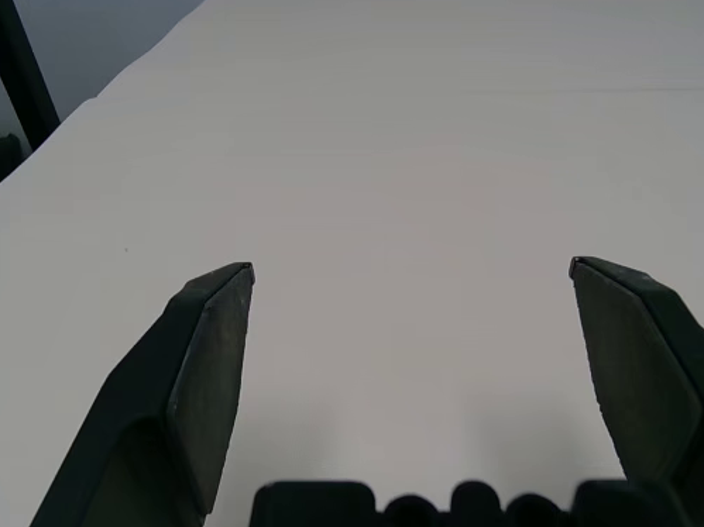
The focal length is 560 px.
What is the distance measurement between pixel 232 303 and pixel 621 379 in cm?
7.5

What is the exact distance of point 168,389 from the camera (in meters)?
0.08

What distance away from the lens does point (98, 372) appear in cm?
19.5

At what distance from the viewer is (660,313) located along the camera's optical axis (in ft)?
0.29

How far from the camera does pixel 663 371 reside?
3.30 inches

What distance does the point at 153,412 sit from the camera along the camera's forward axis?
7.7cm

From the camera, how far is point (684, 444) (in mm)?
77

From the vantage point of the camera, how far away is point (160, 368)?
0.279 feet

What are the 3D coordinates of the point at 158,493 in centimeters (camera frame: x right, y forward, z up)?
(-2.9, 8.4, -3.4)

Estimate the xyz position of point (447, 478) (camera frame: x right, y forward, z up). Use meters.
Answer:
(0.027, 0.158, -0.061)

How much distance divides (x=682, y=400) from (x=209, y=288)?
8.0 centimetres

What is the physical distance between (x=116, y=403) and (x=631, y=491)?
67 millimetres

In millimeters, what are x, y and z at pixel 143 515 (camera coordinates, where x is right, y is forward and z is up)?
(-29, 80, -36)

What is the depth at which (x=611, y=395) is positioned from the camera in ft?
0.34

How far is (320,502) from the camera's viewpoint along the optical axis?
0.207 feet
